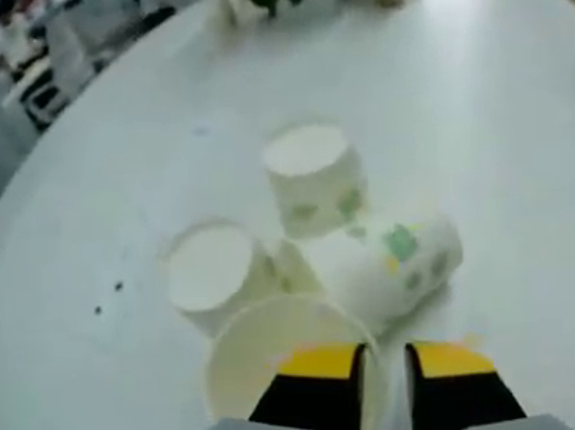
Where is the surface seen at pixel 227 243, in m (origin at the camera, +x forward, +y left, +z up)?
(0.163, 0.030, -0.014)

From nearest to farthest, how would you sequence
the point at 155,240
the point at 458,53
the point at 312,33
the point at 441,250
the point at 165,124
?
the point at 441,250 → the point at 155,240 → the point at 458,53 → the point at 165,124 → the point at 312,33

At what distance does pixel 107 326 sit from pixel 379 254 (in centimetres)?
24.8

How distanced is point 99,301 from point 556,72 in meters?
0.583

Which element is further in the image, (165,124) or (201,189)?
(165,124)

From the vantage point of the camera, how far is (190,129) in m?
0.402

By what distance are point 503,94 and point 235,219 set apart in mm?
307

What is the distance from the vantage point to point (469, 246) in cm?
20.6

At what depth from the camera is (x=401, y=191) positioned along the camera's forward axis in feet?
0.824

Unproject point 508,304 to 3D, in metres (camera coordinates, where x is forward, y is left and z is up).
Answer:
(0.172, -0.136, -0.060)

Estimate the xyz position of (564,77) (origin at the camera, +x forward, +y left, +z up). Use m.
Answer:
(0.283, -0.334, 0.177)

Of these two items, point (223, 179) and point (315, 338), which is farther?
point (223, 179)

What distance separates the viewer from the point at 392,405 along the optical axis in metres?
0.163

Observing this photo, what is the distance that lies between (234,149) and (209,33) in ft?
1.564

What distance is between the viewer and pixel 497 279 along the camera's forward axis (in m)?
0.185

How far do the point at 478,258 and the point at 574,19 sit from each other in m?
0.608

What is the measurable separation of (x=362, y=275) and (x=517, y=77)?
337 millimetres

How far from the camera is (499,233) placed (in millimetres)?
203

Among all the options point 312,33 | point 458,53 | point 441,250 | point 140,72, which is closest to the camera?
point 441,250

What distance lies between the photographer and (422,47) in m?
0.389

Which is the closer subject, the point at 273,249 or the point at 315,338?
the point at 315,338

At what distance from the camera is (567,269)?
0.167 metres

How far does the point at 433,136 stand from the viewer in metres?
0.279
